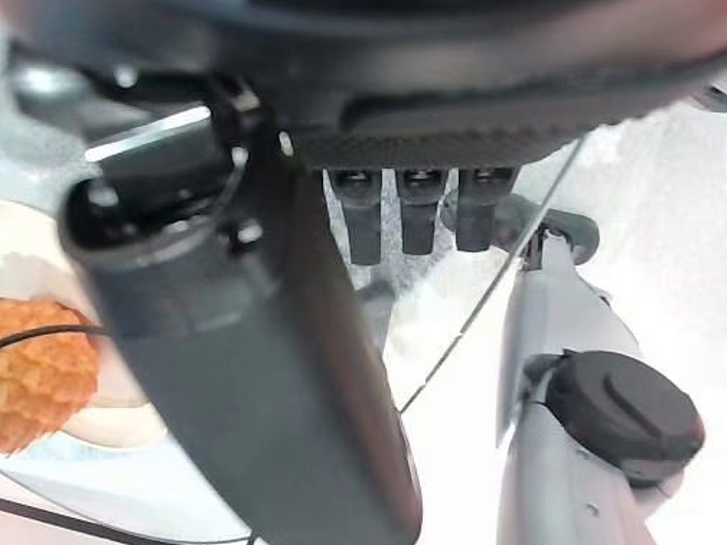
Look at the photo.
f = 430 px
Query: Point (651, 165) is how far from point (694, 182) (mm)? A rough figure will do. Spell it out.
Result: Sixty-one millimetres
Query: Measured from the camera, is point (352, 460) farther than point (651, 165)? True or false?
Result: False
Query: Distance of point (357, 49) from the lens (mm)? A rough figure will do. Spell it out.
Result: Forty-seven millimetres
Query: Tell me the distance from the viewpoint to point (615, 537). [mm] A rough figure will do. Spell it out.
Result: One hundred eighty-eight millimetres
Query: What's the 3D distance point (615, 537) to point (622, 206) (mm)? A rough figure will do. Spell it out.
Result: Five hundred four millimetres
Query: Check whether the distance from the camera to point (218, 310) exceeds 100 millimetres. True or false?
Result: False
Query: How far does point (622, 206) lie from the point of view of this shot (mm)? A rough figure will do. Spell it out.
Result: Five hundred eighty-two millimetres
